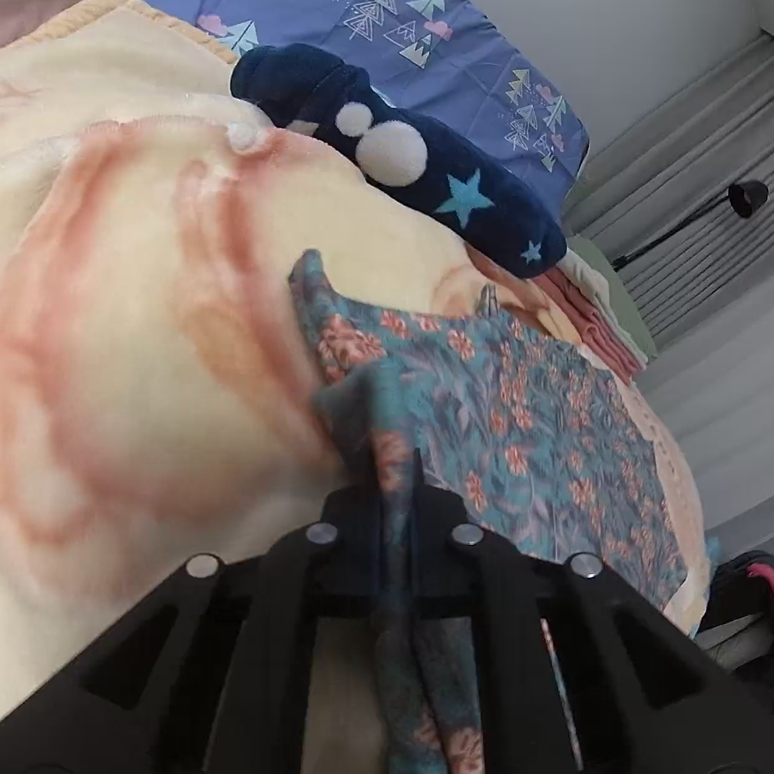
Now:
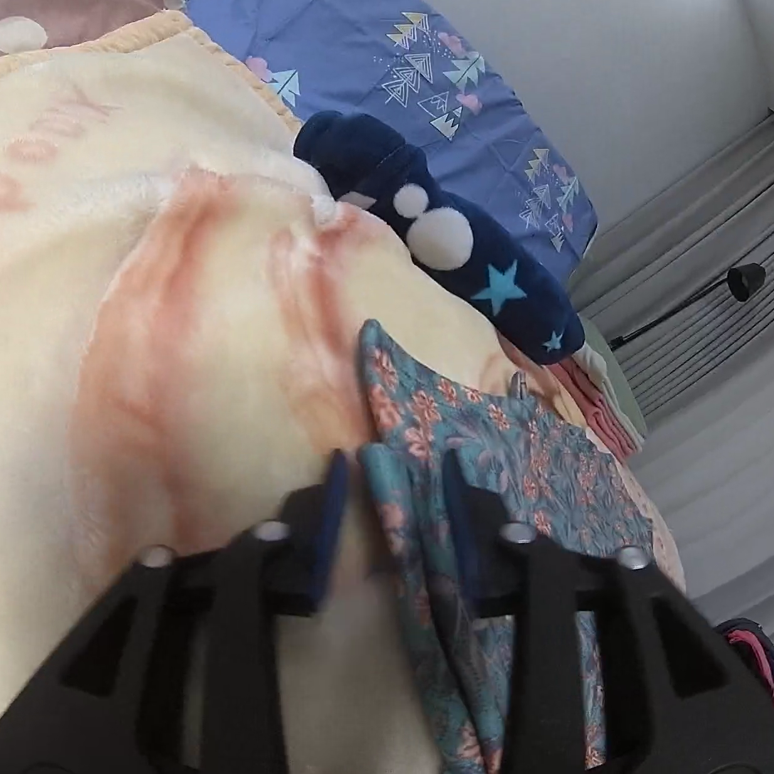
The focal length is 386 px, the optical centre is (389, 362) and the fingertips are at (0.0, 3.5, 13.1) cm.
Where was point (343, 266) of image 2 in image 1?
[264, 187]
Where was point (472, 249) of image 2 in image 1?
[427, 160]
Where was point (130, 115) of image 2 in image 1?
[55, 93]
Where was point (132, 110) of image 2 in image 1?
[58, 87]
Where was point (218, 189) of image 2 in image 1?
[120, 134]
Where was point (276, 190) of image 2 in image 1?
[184, 124]
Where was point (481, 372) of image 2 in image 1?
[437, 282]
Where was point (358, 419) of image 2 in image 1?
[267, 337]
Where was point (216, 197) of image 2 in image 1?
[119, 143]
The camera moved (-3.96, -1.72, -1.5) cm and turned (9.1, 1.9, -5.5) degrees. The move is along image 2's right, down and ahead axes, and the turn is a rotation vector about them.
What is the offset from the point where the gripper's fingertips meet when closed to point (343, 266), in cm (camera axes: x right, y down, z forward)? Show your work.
Match in image 1: (264, 187)
Lens distortion: too large to triangulate
Depth: about 20.8 cm
Right of the camera: about -2.6 cm
Down from the camera: about -5.3 cm
Offset = (right, down, depth) - fingertips = (-2.6, -5.3, 20.8) - (0.0, 3.5, 13.1) = (-2.6, -8.8, 7.7) cm
Between the fingers? no
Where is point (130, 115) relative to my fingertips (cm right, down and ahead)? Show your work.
Match in image 1: (55, 93)
Lens distortion: too large to triangulate
Depth: about 15.3 cm
Right of the camera: about -15.4 cm
Down from the camera: about -14.6 cm
Offset = (right, down, depth) - fingertips = (-15.4, -14.6, 15.3) - (0.0, 3.5, 13.1) = (-15.4, -18.1, 2.2) cm
Between the fingers? no
